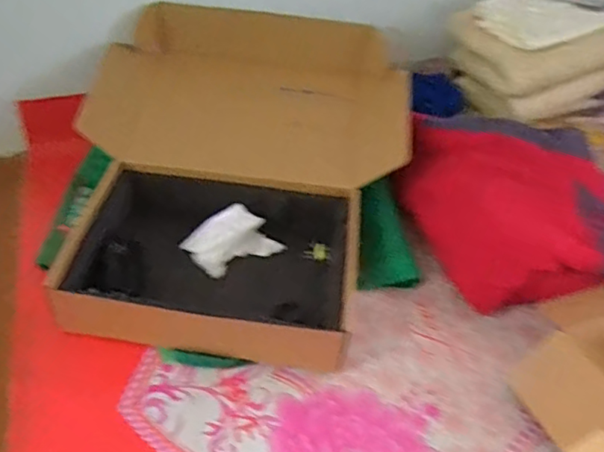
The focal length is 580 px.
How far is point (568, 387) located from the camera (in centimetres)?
63.6

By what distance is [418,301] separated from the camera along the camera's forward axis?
76.3cm

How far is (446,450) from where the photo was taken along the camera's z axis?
0.62 meters

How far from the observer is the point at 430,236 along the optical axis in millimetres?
791

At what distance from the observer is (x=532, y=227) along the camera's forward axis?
0.76 metres

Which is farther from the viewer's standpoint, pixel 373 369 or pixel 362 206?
pixel 362 206

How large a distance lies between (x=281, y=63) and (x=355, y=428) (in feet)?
1.90

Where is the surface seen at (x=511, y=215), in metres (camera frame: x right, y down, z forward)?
(0.269, -0.014, 0.775)

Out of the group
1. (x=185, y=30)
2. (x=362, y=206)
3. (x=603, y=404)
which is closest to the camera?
(x=603, y=404)

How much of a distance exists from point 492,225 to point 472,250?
0.136 feet

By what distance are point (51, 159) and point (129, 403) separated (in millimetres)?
421

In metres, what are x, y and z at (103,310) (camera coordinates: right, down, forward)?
(-0.233, 0.099, 0.665)

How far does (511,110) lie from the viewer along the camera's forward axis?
941 millimetres

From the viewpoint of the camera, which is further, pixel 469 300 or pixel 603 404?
pixel 469 300

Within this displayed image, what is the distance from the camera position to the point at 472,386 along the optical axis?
2.250 feet

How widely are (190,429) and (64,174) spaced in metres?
0.42

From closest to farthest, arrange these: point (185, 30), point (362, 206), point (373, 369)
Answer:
point (373, 369), point (362, 206), point (185, 30)

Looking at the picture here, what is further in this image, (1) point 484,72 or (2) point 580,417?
(1) point 484,72

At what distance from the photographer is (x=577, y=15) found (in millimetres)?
951

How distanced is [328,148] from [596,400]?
446 mm

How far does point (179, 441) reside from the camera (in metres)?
0.61

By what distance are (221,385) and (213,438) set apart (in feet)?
0.23

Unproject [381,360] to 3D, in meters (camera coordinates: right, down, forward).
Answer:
(0.096, 0.164, 0.713)
